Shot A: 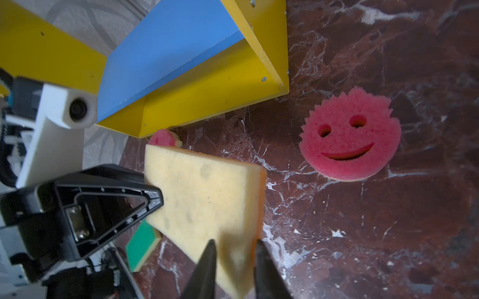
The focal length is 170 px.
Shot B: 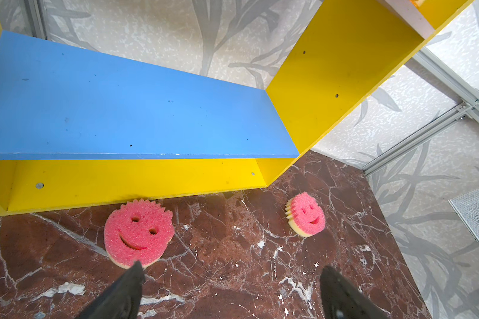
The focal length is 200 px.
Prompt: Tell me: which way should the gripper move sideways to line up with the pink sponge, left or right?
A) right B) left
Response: B) left

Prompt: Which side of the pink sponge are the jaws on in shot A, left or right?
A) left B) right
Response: A) left

